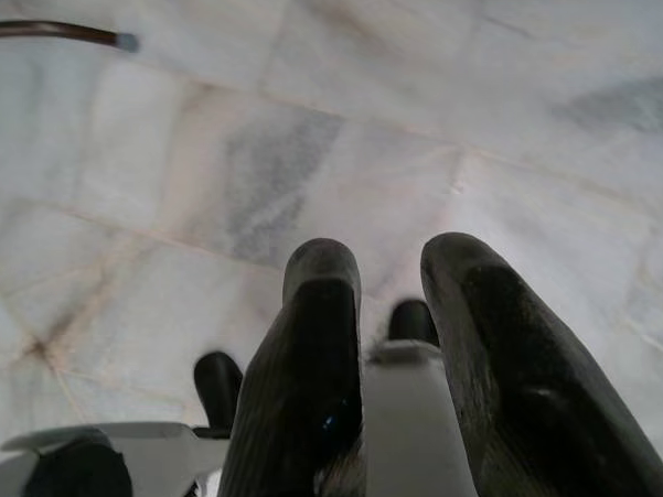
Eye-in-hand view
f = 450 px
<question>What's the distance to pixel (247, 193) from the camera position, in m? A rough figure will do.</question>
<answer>0.67 m</answer>
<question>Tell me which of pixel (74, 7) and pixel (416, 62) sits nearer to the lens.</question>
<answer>pixel (416, 62)</answer>
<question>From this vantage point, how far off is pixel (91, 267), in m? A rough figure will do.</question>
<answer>0.70 m</answer>
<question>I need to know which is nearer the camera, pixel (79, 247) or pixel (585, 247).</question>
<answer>pixel (585, 247)</answer>
